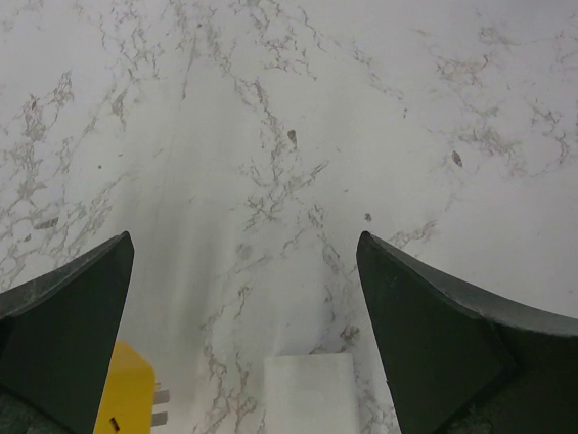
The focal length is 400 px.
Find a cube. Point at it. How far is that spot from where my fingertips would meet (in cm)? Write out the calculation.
Where the fingertips would meet: pixel (243, 245), depth ≈ 14.9 cm
Cube: pixel (310, 393), depth ≈ 23.0 cm
Forward = object depth − fingertip depth = 23.0 − 14.9 = 8.1 cm
Right of the fingertips ≈ 3.8 cm
Down from the fingertips ≈ 9.7 cm
Total distance = √(forward² + right² + down²) = √(8.1² + 3.8² + 9.7²) = 13.2 cm
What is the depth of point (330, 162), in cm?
32.3
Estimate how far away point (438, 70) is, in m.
0.33
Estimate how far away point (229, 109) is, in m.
0.37
